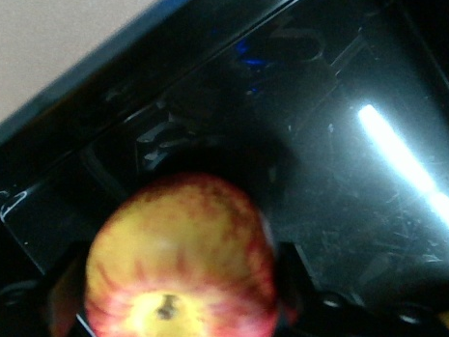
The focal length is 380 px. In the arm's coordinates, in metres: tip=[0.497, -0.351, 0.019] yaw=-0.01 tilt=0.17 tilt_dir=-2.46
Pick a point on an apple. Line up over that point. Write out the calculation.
Apple: pixel (181, 263)
Going straight down, the gripper lands at: (183, 271)
Offset right in the picture ~ 0.008 m
Offset up in the picture ~ 0.027 m
Picture right, in the arm's axes = (cos(yaw), sin(yaw)) = (cos(-0.01), sin(-0.01)) = (1.000, -0.010)
Picture up, in the arm's axes = (-sin(yaw), cos(yaw)) = (0.010, 1.000)
Move = offset right * picture right + offset up * picture up = 0.008 * (1.000, -0.010) + 0.027 * (0.010, 1.000) = (0.008, 0.027) m
New position = tip + move = (0.497, -0.351) + (0.008, 0.027) = (0.505, -0.324) m
Length of the move = sqrt(0.008**2 + 0.027**2) = 0.028 m
Lined up before moving (within 0.02 m)? 0.028 >= 0.02, so no
